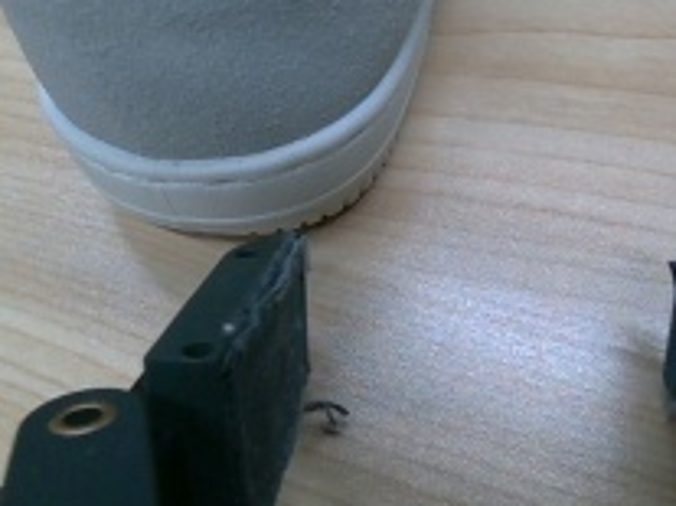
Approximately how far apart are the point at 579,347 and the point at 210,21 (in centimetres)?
7.0

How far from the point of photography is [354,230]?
12.2 cm

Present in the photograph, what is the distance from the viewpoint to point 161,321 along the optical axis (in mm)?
118

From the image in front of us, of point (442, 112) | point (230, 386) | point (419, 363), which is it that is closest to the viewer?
point (230, 386)

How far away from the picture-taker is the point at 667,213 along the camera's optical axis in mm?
116

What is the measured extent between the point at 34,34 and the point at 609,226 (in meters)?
0.09

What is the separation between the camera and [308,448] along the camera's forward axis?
105mm

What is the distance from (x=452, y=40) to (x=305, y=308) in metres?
0.07

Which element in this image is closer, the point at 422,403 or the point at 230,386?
the point at 230,386

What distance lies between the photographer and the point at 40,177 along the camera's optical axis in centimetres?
13.5

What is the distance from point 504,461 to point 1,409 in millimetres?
76

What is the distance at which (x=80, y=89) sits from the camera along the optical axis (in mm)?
97

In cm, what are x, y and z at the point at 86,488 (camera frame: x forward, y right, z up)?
(5.8, -1.9, -1.8)

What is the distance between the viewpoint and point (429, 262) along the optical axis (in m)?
0.12

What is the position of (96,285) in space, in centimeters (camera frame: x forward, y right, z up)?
(12.3, -3.9, -0.5)

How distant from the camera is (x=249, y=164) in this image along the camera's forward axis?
4.03 inches

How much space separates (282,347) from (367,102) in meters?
0.04

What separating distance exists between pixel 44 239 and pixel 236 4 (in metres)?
0.06

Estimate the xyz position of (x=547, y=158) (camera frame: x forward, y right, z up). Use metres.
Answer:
(0.124, 0.038, 0.017)

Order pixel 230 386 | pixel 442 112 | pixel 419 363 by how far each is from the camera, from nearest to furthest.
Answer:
pixel 230 386 → pixel 419 363 → pixel 442 112

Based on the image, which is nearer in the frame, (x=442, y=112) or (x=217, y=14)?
(x=217, y=14)

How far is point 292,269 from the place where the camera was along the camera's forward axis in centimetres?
8.7

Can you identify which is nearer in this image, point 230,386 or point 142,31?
point 230,386
